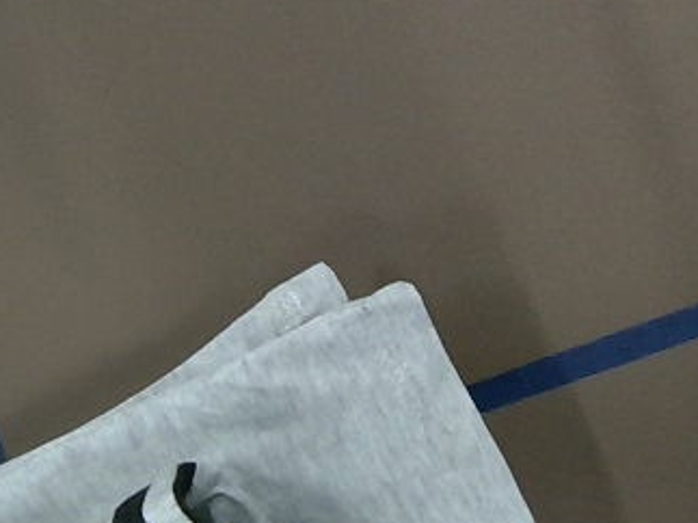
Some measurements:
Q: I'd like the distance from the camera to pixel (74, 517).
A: Looks like 33.6 centimeters.
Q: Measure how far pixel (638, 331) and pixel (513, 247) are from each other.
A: Roughly 4.5 centimeters.
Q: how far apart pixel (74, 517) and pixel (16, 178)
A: About 11.6 centimeters, straight-line.
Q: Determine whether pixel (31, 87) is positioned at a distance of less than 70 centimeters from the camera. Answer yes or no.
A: Yes
